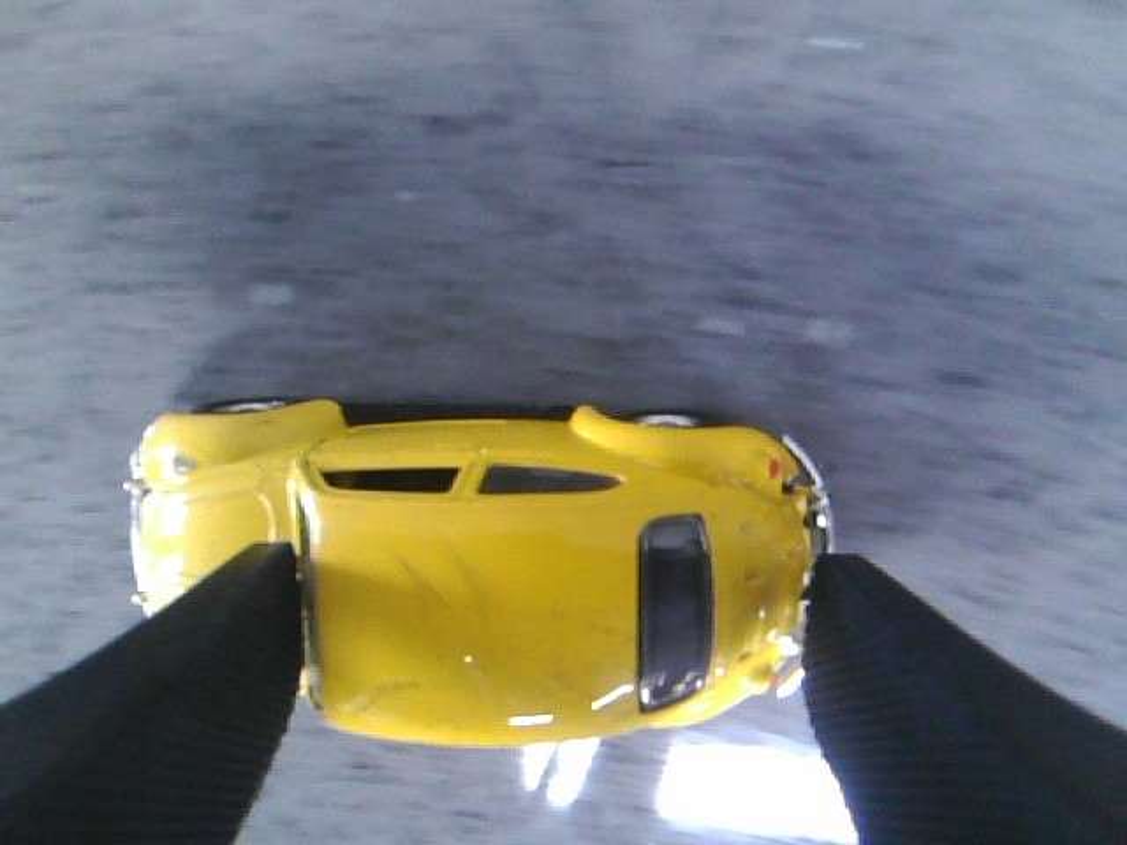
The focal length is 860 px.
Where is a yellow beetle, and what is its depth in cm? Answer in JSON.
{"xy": [550, 576], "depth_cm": 11.0}
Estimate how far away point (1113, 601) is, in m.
0.138
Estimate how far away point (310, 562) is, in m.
0.112
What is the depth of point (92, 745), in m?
0.068
